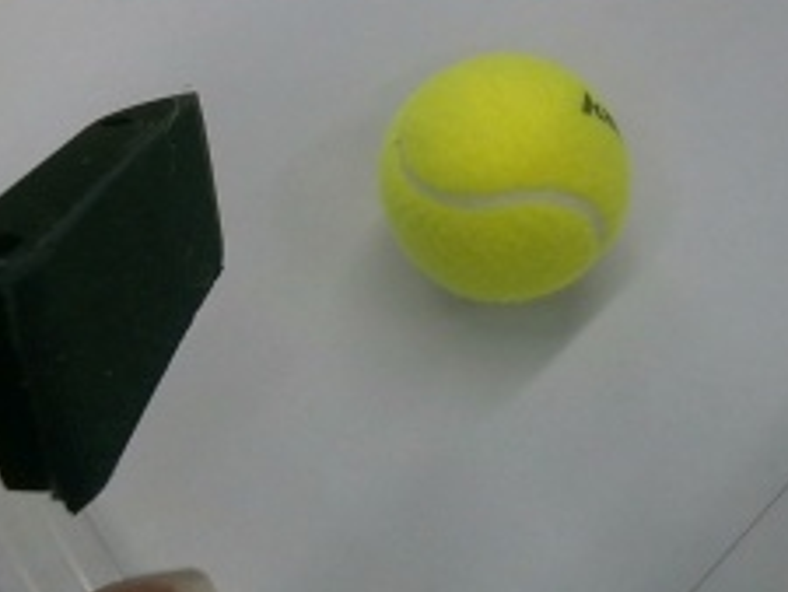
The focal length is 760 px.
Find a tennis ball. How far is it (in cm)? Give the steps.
Location: (502, 166)
Endpoints: (389, 221), (618, 135)
Size in pixels = √((618 - 389)² + (221 - 135)²) = 245 px
Real size ≈ 6.1 cm
Distance = focal length × real size / size in pixels = 760 × 6.1 / 245 = 18.9 cm
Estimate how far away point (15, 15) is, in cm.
26.3
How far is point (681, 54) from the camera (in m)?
0.266
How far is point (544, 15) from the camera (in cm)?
27.0
